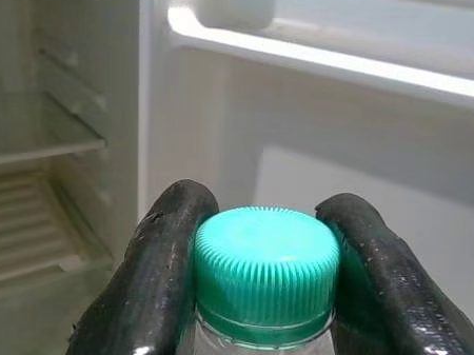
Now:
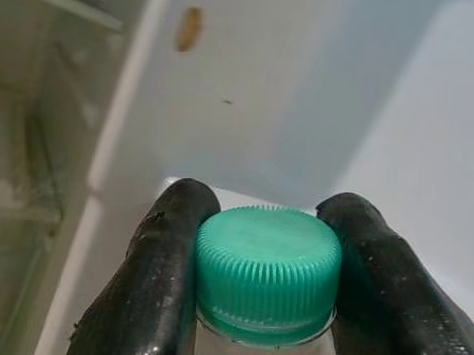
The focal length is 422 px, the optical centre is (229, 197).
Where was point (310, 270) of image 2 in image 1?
moved
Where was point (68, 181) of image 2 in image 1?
[107, 239]
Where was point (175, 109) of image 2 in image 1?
hidden
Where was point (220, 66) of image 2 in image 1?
hidden
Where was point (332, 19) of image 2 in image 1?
hidden
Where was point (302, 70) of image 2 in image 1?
hidden
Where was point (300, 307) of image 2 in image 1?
on the gripper
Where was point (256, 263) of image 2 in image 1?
moved
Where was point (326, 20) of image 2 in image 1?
hidden
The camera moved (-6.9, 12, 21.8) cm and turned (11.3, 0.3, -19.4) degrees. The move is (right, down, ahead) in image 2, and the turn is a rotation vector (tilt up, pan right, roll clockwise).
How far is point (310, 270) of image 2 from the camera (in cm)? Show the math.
Match in image 1: it moved, so can't triangulate
Depth by eye ≈ 7.3 cm
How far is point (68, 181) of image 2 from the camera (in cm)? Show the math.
Match in image 1: (107, 239)
Lens distortion: small
Without the rotation = (107, 239) rotated by (-11.3, -0.3, 19.4) degrees = (79, 279)
Disparity in y = 279 - 181 = 98 px
Pixels from centre = 279 - 197 = 82 px
Depth = (focal length × move down - pixels from centre × move ahead) / disparity = (422 × 12 - 82 × 21.8) / 98 = (5064 - 1787.6) / 98 = 3276.4 / 98 = 33.4 cm
